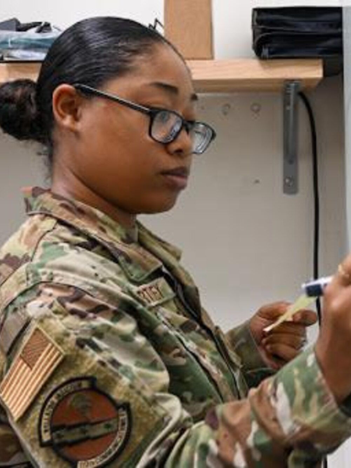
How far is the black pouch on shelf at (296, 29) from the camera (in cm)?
174.8
